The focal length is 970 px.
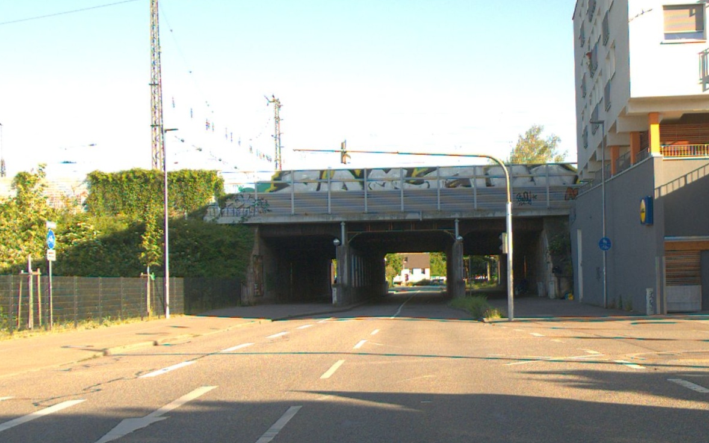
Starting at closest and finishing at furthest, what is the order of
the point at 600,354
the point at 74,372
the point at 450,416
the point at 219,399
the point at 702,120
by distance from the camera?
the point at 450,416
the point at 219,399
the point at 600,354
the point at 74,372
the point at 702,120

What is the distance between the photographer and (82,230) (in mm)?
63152

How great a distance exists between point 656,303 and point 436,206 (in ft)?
107

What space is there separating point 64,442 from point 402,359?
885 centimetres

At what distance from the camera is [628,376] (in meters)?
14.0

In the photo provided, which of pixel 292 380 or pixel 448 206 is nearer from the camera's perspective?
pixel 292 380

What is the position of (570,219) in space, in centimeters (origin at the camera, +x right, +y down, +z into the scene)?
(1423, -11, 6308)

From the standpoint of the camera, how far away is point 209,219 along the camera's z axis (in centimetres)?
6794

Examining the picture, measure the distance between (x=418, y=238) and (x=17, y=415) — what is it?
65416mm

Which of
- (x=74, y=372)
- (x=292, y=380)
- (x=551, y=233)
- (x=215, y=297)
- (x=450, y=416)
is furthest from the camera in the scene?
(x=551, y=233)

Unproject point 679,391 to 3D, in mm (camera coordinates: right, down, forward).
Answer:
(4174, 2085, 12126)

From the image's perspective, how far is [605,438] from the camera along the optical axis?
893 centimetres

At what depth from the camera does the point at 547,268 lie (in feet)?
216

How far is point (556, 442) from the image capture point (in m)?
8.76

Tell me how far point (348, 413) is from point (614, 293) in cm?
3425

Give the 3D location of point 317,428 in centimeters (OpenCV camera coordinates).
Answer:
(-38, 203, 998)

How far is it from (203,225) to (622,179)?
110 feet

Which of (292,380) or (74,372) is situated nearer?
(292,380)

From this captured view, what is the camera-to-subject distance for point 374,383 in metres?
14.0

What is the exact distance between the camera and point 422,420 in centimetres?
1028

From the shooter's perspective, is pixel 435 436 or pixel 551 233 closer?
pixel 435 436

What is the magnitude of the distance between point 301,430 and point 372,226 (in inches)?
2316

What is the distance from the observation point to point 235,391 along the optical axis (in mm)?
13749
